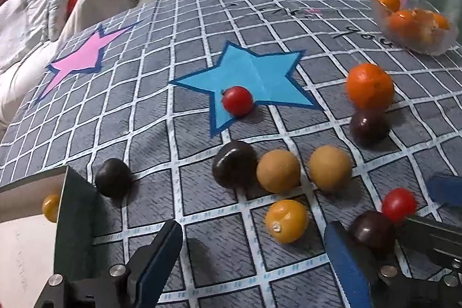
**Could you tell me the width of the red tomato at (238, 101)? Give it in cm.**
Best guess: 2.1 centimeters.

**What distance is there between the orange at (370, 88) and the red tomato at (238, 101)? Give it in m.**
It's about 0.095 meters.

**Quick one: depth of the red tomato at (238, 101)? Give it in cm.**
Approximately 16.2 centimeters.

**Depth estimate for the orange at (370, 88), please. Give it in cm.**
About 14.2 centimeters from the camera.

